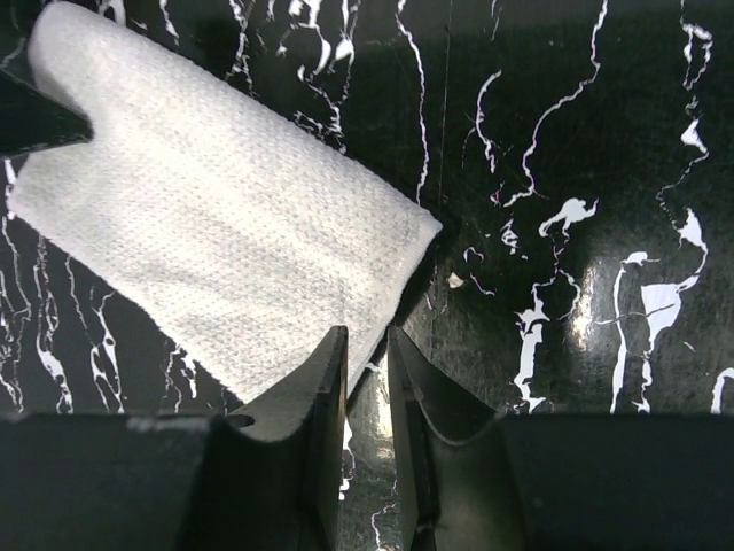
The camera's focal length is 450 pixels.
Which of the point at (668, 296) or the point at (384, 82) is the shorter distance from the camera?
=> the point at (668, 296)
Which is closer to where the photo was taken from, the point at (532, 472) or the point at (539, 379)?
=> the point at (532, 472)
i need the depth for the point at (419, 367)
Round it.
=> 11 centimetres
